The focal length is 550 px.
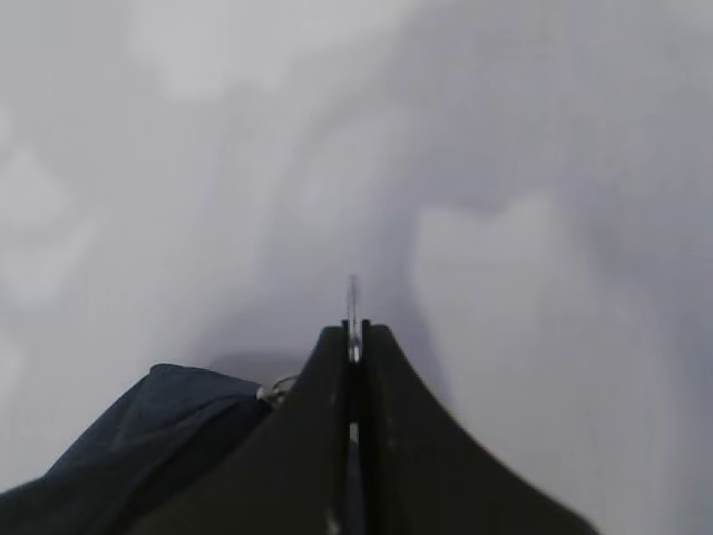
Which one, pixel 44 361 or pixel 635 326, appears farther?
pixel 44 361

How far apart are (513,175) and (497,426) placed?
0.095 metres

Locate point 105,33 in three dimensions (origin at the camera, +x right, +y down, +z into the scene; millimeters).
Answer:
(-132, -111, 286)

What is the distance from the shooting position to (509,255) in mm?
210

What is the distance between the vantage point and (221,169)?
0.258 metres

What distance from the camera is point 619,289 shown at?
0.196 meters

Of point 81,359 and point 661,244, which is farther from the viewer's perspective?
point 81,359

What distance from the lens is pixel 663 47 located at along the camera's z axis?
0.665 feet

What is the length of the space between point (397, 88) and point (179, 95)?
4.36 inches

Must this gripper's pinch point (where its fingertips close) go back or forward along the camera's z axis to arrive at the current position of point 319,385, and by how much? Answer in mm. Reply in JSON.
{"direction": "back", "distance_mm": 30}

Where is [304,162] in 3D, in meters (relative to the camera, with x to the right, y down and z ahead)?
(-0.024, -0.038, 0.245)

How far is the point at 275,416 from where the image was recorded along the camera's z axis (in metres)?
0.082

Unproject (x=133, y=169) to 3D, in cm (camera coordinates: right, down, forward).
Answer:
(-11.1, -3.8, 27.0)

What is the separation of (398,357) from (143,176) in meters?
0.210

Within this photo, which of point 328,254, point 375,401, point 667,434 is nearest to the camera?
point 375,401

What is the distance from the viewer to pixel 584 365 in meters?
0.197

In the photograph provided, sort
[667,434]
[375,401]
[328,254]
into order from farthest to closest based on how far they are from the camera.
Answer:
[328,254], [667,434], [375,401]

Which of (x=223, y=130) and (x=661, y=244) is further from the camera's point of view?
(x=223, y=130)

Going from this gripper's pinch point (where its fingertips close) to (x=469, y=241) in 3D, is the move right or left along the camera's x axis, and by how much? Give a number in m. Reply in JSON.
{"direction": "right", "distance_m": 0.045}

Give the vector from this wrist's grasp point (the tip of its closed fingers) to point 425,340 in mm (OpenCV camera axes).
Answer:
(27, 12, 95)

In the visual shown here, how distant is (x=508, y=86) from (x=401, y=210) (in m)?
0.064

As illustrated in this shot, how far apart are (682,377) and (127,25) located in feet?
0.959

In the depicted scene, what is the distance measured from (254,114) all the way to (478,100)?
4.05 inches

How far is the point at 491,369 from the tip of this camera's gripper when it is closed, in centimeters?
10.2

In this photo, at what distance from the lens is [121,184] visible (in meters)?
0.271

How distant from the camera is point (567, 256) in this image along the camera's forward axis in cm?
20.3

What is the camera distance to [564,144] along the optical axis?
208mm
